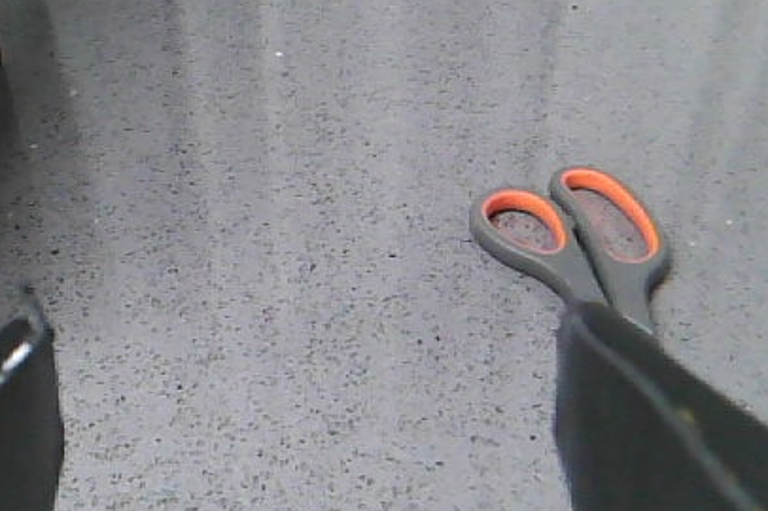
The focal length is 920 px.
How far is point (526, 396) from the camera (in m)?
0.336
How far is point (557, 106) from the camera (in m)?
0.489
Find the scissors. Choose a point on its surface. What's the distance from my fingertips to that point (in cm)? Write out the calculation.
Where the fingertips would meet: pixel (313, 373), depth: about 11.7 cm
Scissors: pixel (585, 273), depth: about 37.3 cm
Forward = object depth - fingertip depth = 37.3 - 11.7 = 25.6 cm
Right of the fingertips: about 11.1 cm
Down from the fingertips: about 2.9 cm
Total distance = sqrt(forward^2 + right^2 + down^2) = sqrt(25.6^2 + 11.1^2 + 2.9^2) = 28.1 cm
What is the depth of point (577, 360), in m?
0.106
